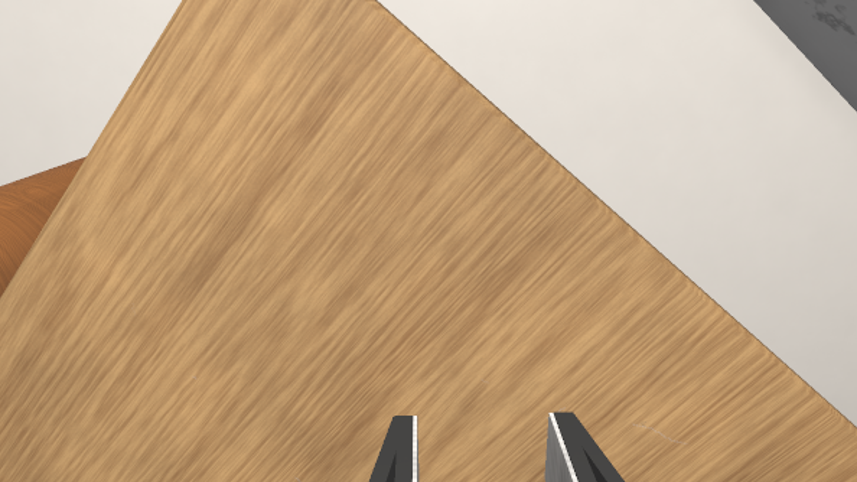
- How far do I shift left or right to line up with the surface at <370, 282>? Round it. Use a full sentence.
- Relative to the jaws, the side-to-side position of the surface at <370, 282> is 3 cm to the left.
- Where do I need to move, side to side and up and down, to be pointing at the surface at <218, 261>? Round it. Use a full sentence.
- Lining the jaws up with the surface at <218, 261> requires a translation of 8 cm to the left and 0 cm up.
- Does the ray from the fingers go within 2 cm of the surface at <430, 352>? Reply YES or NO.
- NO.
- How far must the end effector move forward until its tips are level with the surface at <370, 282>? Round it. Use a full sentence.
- The gripper's remaining advance to be level with the surface at <370, 282> is 10 cm.
